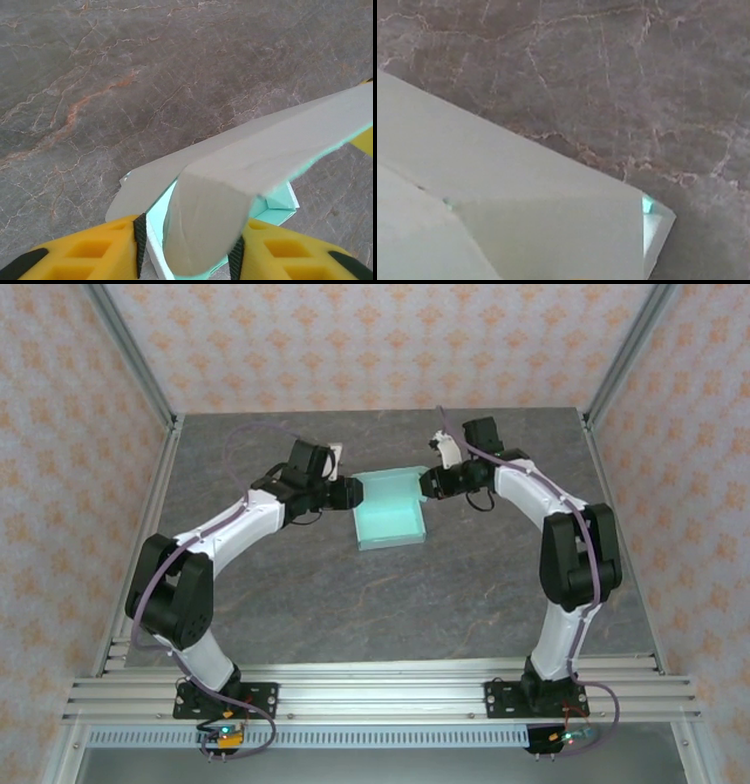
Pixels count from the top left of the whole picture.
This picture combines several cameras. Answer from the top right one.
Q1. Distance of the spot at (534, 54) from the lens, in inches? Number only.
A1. 9.0

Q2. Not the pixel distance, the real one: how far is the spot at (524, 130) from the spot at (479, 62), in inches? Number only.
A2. 1.7

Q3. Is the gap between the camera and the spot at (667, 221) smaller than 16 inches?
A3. Yes.

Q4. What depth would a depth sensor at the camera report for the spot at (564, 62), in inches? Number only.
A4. 8.8

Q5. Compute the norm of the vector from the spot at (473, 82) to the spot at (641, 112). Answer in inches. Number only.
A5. 3.2

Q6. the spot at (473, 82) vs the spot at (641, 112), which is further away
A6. spot at (473, 82)

